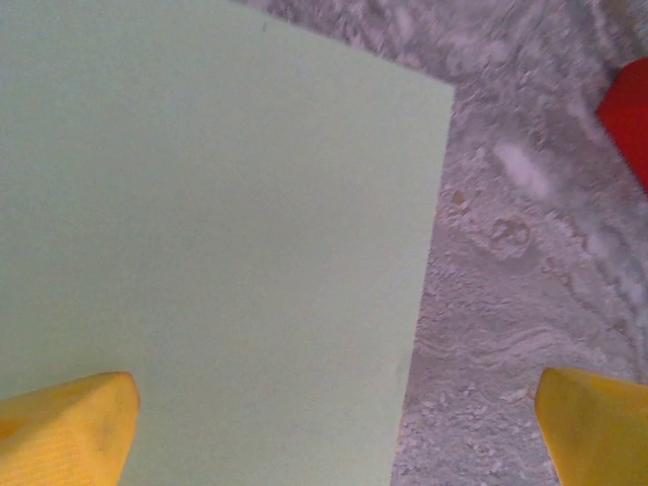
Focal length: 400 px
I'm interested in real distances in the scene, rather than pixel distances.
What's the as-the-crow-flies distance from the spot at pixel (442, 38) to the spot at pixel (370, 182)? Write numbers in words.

two inches

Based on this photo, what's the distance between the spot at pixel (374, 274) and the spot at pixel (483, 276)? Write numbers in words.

two inches

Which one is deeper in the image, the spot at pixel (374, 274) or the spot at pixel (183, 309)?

the spot at pixel (374, 274)

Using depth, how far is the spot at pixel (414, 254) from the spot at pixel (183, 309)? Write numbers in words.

three inches

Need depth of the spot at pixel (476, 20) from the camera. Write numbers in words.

five inches

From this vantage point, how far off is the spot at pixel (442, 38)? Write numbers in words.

five inches

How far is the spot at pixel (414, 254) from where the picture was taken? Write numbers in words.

five inches

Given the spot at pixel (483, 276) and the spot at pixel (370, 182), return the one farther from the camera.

the spot at pixel (483, 276)

